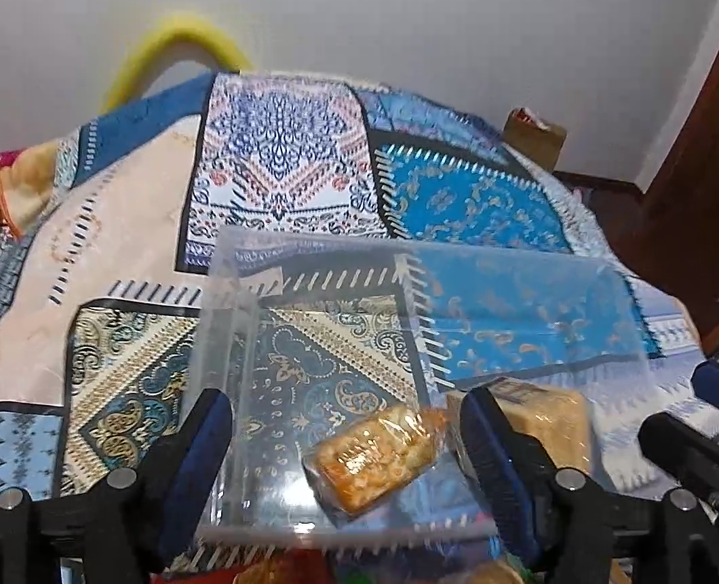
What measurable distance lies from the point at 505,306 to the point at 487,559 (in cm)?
18.3

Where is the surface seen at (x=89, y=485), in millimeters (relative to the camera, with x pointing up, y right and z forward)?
(-119, -164, 195)

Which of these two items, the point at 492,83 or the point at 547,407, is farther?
the point at 492,83

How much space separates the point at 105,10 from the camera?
0.78 m

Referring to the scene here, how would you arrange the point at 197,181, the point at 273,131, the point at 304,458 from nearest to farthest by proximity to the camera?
the point at 304,458 → the point at 197,181 → the point at 273,131

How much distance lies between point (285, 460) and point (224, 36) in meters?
1.14

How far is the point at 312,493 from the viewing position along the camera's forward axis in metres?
0.21

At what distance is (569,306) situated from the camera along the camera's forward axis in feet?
1.02

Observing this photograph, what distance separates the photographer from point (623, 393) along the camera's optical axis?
0.909 feet

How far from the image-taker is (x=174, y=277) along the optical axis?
28.0cm

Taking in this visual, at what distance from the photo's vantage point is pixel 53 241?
11.42 inches

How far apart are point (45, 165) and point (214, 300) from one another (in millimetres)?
469

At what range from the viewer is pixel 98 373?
0.775 ft

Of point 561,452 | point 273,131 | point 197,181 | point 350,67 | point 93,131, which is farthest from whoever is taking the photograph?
point 350,67

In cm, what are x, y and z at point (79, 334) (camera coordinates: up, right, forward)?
(-2.9, -18.7, 23.4)

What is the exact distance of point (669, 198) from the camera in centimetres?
160.7

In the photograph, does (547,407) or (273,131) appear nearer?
(547,407)

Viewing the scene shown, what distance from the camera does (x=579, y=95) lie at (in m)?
1.34

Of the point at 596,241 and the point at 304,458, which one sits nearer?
the point at 304,458

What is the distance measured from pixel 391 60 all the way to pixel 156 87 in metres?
0.71

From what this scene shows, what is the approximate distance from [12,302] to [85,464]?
0.531 feet

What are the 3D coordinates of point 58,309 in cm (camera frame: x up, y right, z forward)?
(-1.3, -21.6, 24.4)

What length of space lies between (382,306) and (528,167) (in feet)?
1.12
